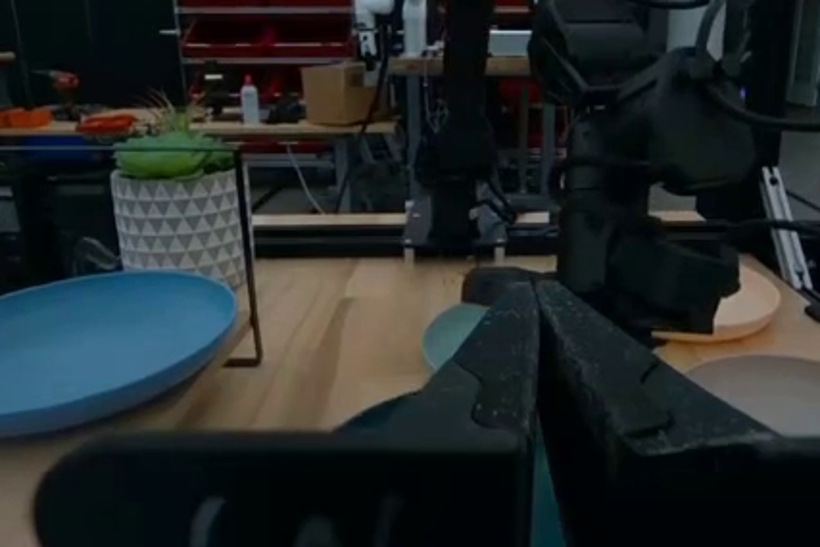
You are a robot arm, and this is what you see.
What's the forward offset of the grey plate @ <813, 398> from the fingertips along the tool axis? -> 0.296 meters.
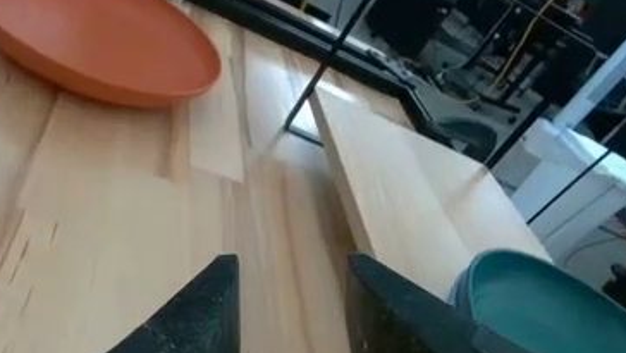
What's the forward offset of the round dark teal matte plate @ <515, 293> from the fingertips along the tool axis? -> 0.170 meters.
